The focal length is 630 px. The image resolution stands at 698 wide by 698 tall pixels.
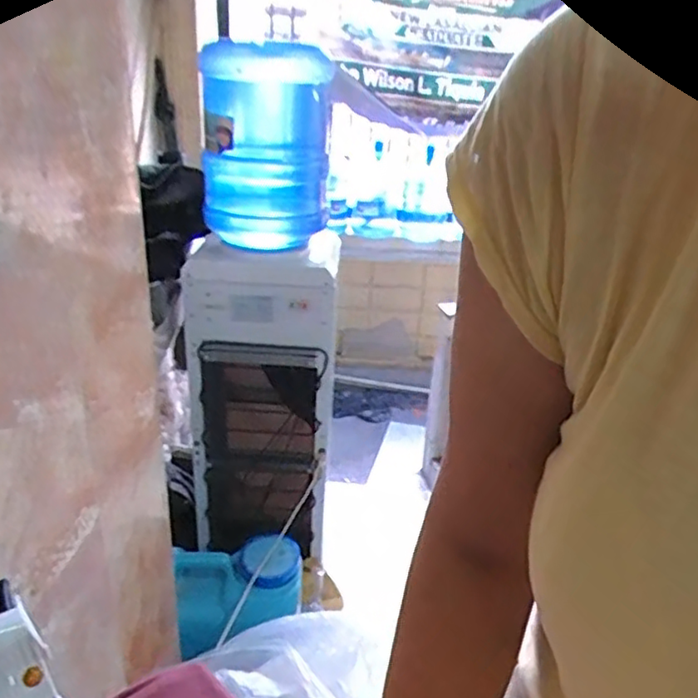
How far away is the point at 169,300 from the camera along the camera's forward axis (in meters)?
1.370

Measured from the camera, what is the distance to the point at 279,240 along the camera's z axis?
1.204 metres

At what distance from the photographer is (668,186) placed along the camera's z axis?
21.1 cm

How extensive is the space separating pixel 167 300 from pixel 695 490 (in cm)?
126.6

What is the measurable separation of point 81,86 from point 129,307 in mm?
261

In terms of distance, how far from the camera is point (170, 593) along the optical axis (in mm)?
1063

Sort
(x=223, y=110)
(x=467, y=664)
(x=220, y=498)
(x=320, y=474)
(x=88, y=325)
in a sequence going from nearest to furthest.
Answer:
(x=467, y=664)
(x=88, y=325)
(x=223, y=110)
(x=320, y=474)
(x=220, y=498)

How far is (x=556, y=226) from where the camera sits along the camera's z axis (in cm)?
24.1

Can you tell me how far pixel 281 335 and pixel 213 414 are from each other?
313 mm

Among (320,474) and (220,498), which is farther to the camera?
(220,498)

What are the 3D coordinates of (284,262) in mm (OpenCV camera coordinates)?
(-135, -180, 1322)

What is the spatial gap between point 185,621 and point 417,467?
181.1 cm

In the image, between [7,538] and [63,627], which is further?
[63,627]

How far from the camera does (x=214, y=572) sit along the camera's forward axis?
1280mm

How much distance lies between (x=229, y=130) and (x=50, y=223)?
0.600m

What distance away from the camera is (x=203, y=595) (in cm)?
125.7

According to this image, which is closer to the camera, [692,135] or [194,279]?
[692,135]

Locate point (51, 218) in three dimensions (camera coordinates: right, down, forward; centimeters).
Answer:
(-30.0, -13.1, 63.7)

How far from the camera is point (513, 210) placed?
254 millimetres

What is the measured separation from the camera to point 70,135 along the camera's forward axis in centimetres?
65.1

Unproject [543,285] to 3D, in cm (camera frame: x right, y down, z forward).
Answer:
(7.8, -2.6, 25.4)

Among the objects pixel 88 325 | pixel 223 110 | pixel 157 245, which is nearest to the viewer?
pixel 88 325

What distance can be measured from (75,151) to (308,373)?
773mm
